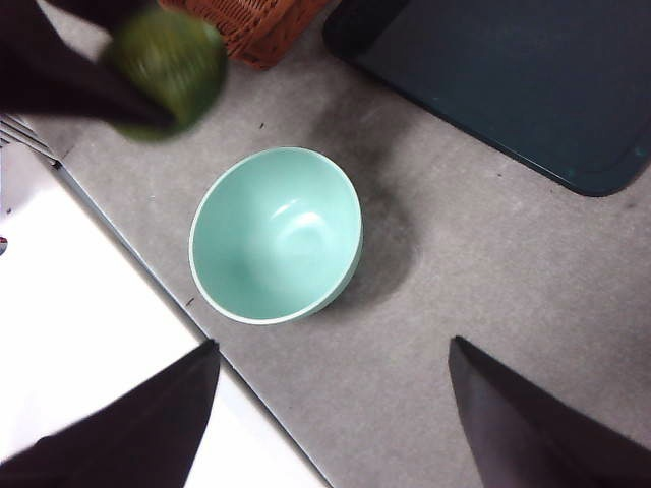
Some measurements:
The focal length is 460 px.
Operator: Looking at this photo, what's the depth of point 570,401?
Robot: around 0.266 m
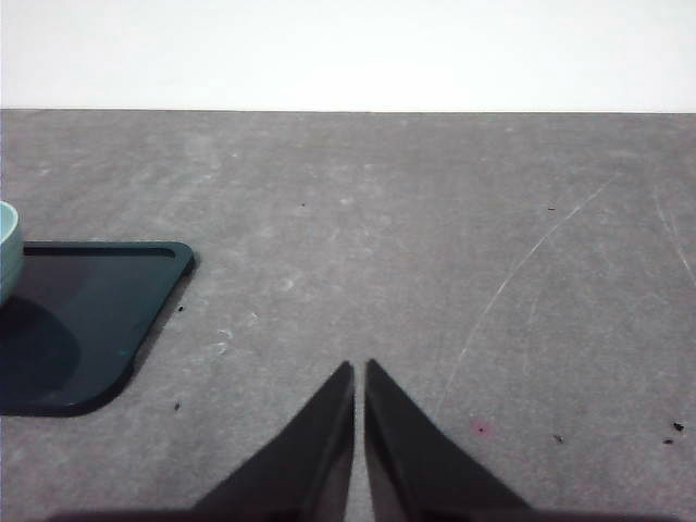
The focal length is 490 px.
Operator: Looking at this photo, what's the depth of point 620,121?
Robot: around 0.623 m
